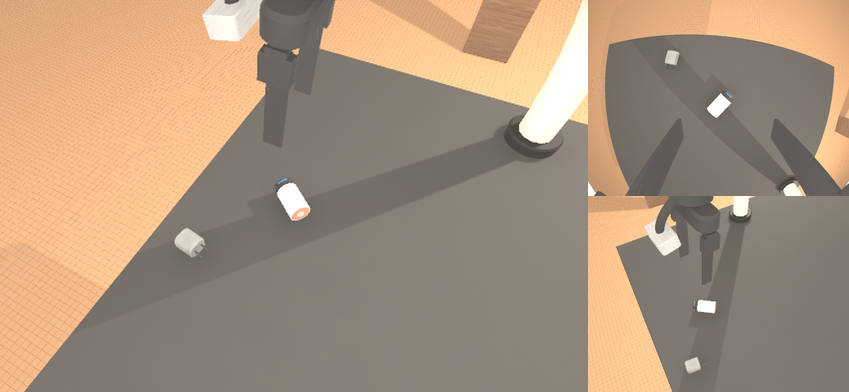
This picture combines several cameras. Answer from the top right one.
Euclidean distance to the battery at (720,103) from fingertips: 14.7 cm
